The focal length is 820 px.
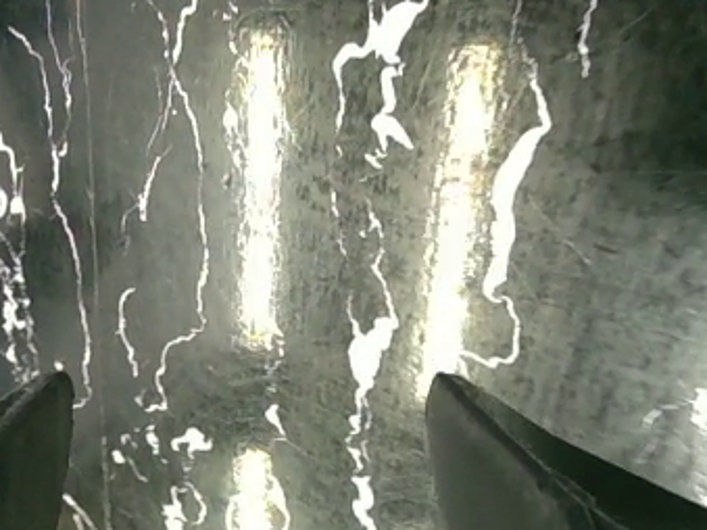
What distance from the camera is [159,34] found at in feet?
0.862

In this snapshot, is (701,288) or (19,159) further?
(19,159)

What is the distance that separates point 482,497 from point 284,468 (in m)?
0.185

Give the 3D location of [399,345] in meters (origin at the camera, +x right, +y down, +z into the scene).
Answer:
(0.013, 0.024, 0.249)

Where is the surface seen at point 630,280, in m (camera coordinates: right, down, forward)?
(0.066, 0.004, 0.206)

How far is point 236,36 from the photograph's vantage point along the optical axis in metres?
0.247

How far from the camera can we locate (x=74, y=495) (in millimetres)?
382

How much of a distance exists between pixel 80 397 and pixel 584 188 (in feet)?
0.801

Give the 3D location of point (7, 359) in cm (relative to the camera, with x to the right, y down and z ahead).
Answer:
(-16.8, 4.6, 37.9)

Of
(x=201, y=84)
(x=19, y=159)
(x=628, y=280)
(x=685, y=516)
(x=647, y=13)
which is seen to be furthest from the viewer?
(x=19, y=159)

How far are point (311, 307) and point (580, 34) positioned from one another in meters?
0.116

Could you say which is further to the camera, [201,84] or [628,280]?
[201,84]

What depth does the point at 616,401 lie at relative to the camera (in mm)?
218

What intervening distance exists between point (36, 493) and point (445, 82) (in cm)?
14.5

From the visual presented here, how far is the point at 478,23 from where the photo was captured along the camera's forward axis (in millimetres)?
206

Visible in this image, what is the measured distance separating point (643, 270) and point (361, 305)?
0.083m

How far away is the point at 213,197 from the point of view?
27.2 centimetres

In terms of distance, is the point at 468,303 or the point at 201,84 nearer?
the point at 468,303

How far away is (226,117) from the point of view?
25.8 centimetres

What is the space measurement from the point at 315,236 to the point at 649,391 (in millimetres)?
103

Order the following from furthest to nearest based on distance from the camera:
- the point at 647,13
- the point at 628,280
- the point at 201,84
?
1. the point at 201,84
2. the point at 628,280
3. the point at 647,13

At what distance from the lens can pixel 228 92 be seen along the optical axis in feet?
0.836

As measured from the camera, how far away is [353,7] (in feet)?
0.732
